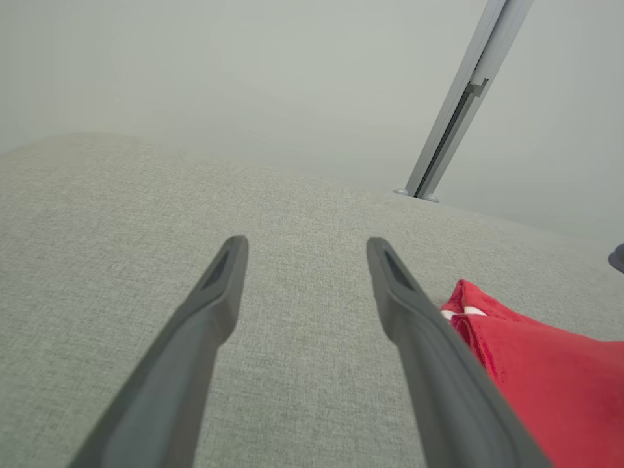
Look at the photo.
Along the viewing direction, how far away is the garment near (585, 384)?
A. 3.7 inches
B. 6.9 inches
B
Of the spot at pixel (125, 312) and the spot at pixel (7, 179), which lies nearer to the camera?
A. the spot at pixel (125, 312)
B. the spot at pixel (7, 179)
A
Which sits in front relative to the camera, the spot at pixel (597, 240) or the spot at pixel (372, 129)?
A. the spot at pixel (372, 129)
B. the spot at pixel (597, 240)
A
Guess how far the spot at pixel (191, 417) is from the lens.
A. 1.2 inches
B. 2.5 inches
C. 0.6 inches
B
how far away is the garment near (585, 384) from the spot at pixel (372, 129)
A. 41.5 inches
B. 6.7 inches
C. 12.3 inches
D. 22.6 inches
D
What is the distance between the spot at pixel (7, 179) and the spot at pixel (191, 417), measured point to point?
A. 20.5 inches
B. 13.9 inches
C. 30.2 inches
B
